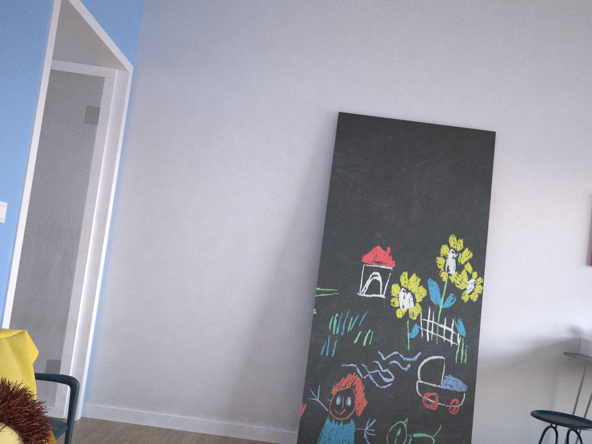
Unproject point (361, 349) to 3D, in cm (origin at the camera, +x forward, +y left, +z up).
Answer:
(311, -37, -72)

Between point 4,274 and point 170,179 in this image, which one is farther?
point 170,179

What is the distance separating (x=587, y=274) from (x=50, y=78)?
3408mm

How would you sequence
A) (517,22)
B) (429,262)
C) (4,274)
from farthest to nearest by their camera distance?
(517,22) > (429,262) > (4,274)

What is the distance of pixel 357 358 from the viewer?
3099 mm

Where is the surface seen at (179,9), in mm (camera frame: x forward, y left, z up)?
(3503, 721, 1319)

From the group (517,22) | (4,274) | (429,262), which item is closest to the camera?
(4,274)

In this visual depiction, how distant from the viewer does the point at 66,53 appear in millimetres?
3487

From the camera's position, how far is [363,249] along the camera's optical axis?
3.22 metres

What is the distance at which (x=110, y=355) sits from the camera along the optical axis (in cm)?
329

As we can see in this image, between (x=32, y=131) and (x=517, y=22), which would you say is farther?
(x=517, y=22)

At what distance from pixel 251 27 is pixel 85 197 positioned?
4.75 ft

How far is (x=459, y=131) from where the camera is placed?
336 cm

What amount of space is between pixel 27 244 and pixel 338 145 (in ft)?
6.28

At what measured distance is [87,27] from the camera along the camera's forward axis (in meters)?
2.79

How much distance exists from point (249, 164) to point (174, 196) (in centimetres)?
49

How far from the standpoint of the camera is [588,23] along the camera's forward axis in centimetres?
346

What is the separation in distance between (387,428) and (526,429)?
88 centimetres

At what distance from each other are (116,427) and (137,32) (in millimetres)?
2360

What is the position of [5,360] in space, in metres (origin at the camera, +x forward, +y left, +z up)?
(1.13, 0.60, -0.28)

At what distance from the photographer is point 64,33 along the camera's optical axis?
3.50 m

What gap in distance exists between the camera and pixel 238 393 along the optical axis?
3.26m

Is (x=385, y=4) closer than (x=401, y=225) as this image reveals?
No
